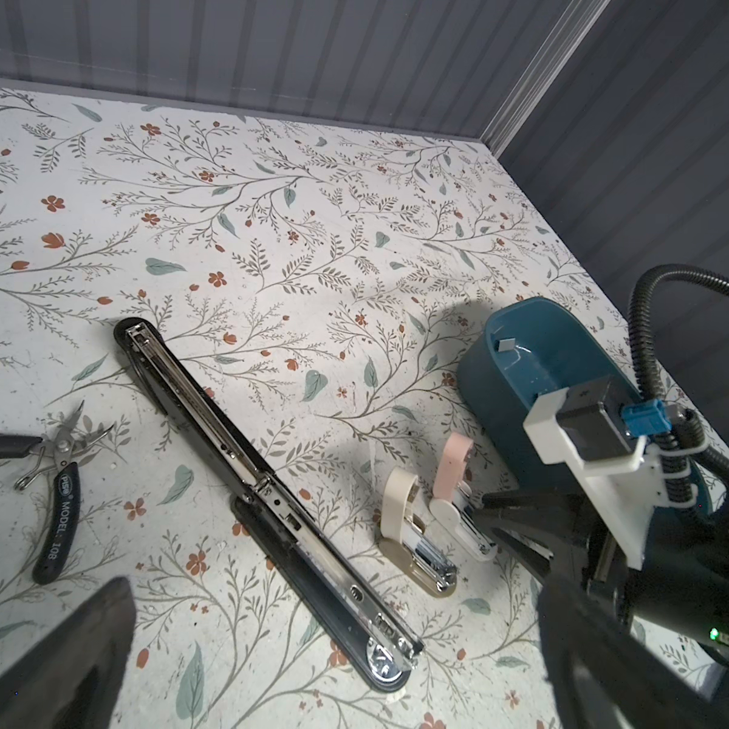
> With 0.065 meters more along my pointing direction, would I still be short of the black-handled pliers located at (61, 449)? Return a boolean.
True
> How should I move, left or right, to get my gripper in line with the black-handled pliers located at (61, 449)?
Left
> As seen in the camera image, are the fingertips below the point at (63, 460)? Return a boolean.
True
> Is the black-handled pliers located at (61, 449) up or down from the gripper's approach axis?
Down
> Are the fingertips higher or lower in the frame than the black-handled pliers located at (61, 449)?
Lower
